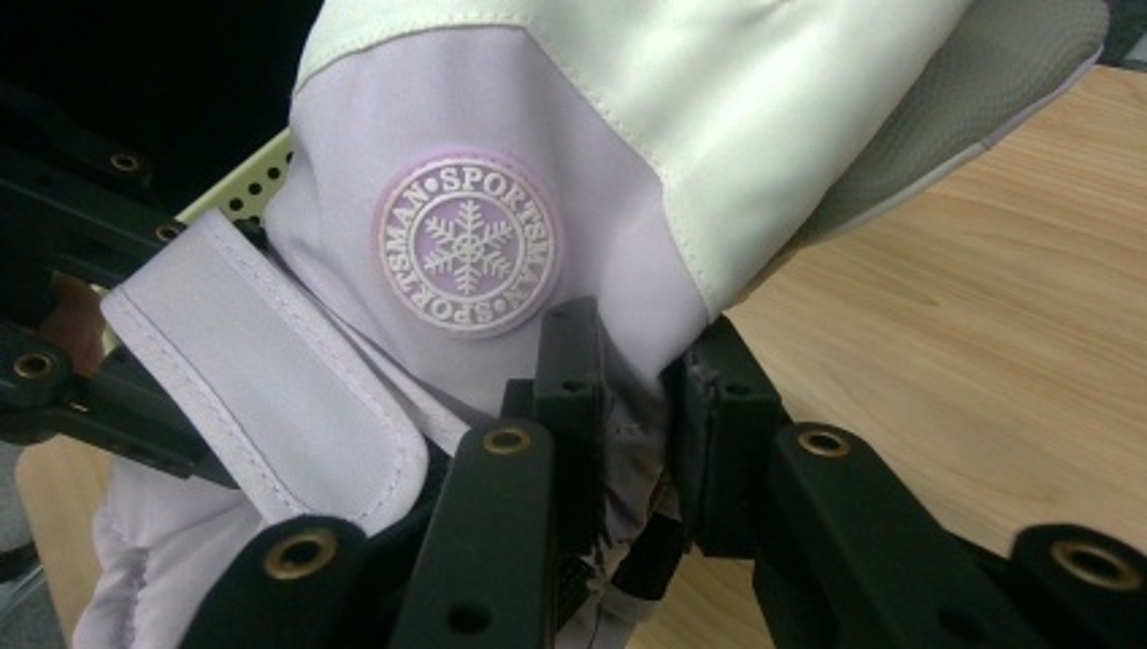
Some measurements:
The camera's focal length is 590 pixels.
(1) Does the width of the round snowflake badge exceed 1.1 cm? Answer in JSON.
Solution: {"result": true}
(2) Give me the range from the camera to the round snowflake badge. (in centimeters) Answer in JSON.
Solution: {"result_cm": 8.2}
